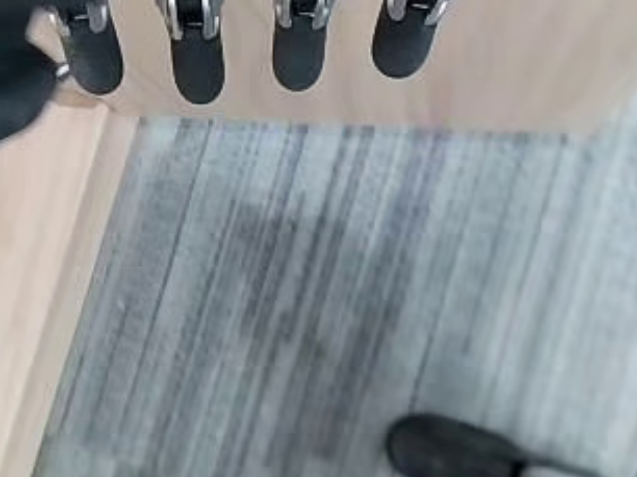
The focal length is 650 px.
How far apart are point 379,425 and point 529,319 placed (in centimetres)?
15.8

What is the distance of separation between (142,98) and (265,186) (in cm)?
14.4

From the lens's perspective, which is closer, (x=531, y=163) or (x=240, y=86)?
(x=240, y=86)

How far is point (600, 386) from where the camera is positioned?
617 mm

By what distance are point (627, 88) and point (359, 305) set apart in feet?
0.870

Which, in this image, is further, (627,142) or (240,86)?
(627,142)

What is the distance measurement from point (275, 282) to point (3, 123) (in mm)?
577

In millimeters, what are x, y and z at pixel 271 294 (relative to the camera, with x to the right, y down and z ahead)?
(-45, 53, 631)

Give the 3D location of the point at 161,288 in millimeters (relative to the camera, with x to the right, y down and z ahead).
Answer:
(-155, 49, 636)

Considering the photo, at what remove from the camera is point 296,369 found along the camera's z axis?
62.5 centimetres

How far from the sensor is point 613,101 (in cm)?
54.2

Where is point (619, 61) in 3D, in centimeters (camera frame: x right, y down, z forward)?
(18.5, -11.3, 47.0)

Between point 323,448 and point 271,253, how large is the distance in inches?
7.28

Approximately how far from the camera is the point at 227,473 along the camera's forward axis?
24.39 inches

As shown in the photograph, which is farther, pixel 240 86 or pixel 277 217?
pixel 277 217

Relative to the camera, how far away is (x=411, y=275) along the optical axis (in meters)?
0.628

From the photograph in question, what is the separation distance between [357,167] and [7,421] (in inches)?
15.83

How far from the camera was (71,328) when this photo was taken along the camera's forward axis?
24.47 inches

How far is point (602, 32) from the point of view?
42.4cm

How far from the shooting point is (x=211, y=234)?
0.638 m

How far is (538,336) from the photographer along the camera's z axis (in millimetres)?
621
